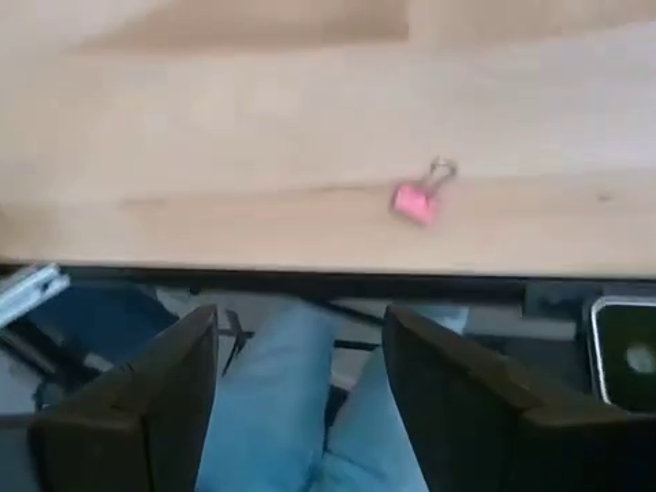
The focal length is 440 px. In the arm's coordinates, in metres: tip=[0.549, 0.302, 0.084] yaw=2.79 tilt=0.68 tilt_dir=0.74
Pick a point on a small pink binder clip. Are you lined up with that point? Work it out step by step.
Small pink binder clip: pixel (417, 201)
Spot straight below the gripper: (373, 130)
Gap right in the image ≈ 0.022 m
Gap up in the image ≈ -0.028 m
Image right, in the arm's axes = (cos(yaw), sin(yaw)) = (cos(2.79), sin(2.79)) = (-0.939, 0.344)
Image up, in the arm's axes = (-sin(yaw), cos(yaw)) = (-0.344, -0.939)
Move = gap right × image right + gap up × image up = 0.022 × (-0.939, 0.344) + (-0.028) × (-0.344, -0.939) = (-0.011, 0.034) m
New position = tip + move = (0.549, 0.302) + (-0.011, 0.034) = (0.538, 0.336) m
Length of the move = √((-0.011)² + 0.034²) = 0.036 m
Lined up (within 0.02 m)? 0.036 ≥ 0.02, so no
